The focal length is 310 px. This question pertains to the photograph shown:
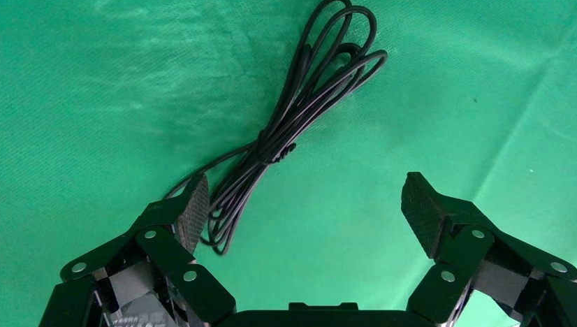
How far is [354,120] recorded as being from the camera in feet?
0.605

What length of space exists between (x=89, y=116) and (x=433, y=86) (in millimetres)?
193

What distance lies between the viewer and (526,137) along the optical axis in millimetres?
216

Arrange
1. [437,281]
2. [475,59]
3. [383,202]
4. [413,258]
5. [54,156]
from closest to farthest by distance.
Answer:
[437,281] → [54,156] → [475,59] → [383,202] → [413,258]

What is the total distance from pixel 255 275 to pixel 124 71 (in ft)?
0.525

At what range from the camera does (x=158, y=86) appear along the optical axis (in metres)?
0.155

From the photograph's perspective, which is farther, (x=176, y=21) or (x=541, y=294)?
(x=176, y=21)

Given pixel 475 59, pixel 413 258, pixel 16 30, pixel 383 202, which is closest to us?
pixel 16 30

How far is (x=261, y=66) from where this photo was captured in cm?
16.0

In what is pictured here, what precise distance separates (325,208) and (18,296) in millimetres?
209

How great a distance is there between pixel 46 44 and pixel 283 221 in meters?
0.159

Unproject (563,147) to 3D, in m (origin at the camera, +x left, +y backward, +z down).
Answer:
(-0.206, -0.227, -0.012)

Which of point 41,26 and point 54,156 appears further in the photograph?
point 54,156

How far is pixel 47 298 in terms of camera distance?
0.200 m

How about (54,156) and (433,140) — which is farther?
(433,140)

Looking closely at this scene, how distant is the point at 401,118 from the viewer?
7.49 inches

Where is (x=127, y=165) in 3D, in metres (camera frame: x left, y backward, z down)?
(0.090, -0.170, 0.001)

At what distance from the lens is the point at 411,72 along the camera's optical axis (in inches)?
6.99

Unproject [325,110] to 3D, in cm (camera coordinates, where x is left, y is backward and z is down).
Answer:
(-2.0, -16.4, -2.9)

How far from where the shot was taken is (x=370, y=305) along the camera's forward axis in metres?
0.269

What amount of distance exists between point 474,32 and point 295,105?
0.368 feet

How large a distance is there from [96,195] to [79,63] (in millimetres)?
74

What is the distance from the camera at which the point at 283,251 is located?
8.68 inches
